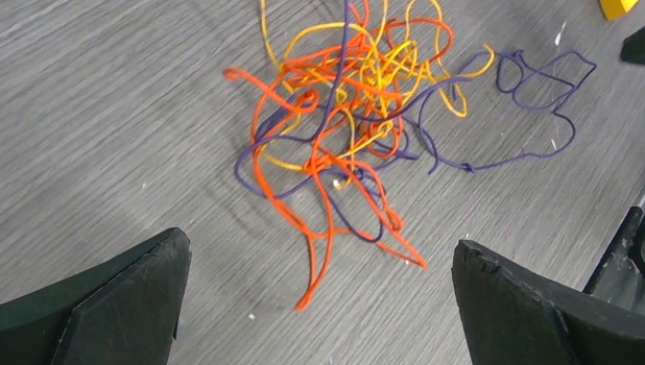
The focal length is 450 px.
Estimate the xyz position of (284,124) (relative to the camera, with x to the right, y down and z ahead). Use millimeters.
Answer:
(-19, -30, 233)

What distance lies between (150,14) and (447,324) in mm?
231

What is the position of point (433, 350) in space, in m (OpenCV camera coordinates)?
(0.065, 0.099, 0.260)

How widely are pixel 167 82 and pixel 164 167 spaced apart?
3.9 cm

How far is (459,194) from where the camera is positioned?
28.3cm

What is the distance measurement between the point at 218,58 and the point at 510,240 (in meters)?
0.217

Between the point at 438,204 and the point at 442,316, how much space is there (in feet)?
0.219

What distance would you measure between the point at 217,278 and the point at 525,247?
0.210 metres

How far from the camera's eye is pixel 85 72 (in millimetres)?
194

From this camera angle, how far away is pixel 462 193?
28.4 cm

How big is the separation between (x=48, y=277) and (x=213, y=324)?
70mm

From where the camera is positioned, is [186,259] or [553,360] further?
[186,259]

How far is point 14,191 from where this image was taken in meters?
0.178

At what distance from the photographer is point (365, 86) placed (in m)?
0.246

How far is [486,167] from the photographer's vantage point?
11.57 inches

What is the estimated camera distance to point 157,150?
0.669ft

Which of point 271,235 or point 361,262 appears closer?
point 271,235

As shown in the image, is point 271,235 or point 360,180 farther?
point 360,180

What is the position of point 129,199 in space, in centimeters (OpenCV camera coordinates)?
(-8.4, 0.8, 19.7)

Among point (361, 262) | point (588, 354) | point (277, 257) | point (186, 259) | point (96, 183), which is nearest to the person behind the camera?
point (588, 354)

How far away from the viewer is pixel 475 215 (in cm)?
28.7

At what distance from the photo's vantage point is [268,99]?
229 mm

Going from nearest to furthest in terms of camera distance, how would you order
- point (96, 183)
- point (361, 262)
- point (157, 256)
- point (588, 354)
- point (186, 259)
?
point (588, 354), point (157, 256), point (186, 259), point (96, 183), point (361, 262)
